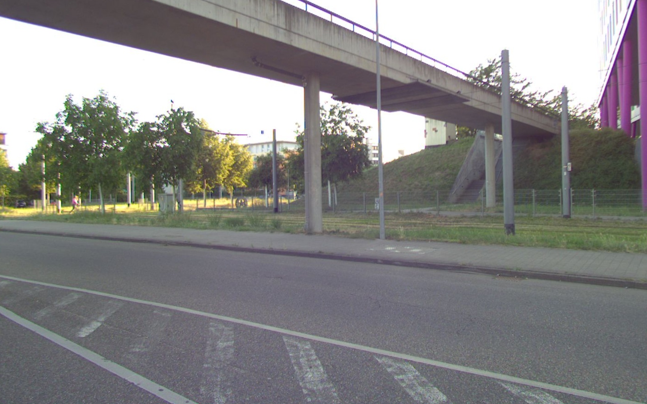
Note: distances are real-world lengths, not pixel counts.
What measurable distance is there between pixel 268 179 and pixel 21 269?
3063cm

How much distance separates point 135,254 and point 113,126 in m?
17.2

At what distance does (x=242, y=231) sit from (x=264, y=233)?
3.98ft

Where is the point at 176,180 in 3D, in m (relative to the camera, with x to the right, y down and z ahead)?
(-8.29, -1.19, 25.96)

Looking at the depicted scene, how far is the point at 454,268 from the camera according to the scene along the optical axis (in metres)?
9.63

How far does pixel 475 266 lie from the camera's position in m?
9.47

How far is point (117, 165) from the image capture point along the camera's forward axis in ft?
88.0

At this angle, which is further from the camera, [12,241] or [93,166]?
[93,166]

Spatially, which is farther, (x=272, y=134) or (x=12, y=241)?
(x=272, y=134)

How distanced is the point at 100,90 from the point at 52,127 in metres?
4.00

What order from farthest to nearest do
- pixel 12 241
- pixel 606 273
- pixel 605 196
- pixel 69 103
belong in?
pixel 605 196
pixel 69 103
pixel 12 241
pixel 606 273

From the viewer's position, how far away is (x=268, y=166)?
41412mm

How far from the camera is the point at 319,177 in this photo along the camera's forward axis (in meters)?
17.3

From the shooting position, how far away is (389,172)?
45154mm

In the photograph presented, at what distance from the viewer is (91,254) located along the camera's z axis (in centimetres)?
1256

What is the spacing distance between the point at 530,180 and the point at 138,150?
27340mm

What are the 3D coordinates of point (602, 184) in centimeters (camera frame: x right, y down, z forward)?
(1866, -114, 3076)

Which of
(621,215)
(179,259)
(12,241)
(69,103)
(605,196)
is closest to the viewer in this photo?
(179,259)

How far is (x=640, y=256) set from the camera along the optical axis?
997cm

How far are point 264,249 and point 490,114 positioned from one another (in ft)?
64.8

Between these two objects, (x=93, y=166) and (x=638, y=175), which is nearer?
(x=93, y=166)

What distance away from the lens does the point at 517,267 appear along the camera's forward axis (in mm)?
9130

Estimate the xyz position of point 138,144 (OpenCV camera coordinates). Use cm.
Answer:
(-902, -272, 2230)
